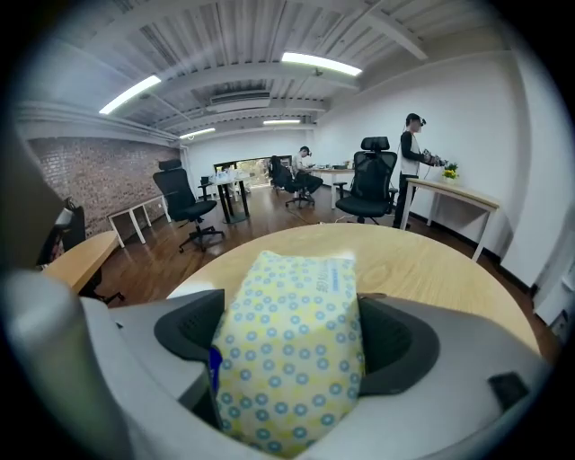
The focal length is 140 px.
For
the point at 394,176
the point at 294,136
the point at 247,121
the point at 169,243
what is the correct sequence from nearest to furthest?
the point at 169,243, the point at 394,176, the point at 247,121, the point at 294,136

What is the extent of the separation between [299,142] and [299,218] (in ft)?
13.898

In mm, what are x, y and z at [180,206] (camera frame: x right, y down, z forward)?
(-1322, -265, 1389)

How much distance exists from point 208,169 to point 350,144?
484.2 cm

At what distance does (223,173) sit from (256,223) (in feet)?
2.939

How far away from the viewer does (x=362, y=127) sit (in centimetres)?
236.9

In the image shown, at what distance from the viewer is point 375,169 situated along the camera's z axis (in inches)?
49.78

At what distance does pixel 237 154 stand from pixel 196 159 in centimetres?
160.0

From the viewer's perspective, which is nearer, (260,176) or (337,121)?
(337,121)

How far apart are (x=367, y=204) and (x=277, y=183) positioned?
1.586 m

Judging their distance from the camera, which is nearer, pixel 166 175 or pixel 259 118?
pixel 166 175

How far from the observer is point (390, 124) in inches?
68.22

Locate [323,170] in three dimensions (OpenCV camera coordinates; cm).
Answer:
(67.0, -109.6, 241.9)

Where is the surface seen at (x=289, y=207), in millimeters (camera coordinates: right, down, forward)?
(24, -421, 2708)

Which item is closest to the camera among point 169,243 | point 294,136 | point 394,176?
point 169,243

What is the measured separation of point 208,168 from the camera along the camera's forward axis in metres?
4.474

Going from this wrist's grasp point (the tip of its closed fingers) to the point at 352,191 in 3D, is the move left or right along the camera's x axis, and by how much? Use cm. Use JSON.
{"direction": "right", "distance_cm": 75.9}

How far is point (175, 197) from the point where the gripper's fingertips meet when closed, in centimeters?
183.0

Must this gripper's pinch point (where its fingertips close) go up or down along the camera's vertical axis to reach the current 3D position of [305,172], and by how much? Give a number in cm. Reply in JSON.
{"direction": "up", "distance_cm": 108.3}

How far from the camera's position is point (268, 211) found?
2.554m

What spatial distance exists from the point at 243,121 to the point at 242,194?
11.676 ft

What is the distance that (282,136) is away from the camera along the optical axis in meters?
4.608

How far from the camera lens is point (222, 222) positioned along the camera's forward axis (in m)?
2.247

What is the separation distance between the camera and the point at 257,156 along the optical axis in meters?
4.747

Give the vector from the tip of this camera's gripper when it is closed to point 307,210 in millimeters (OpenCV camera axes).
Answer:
(357, -368, 2340)

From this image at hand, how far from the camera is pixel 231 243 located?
159.6 centimetres
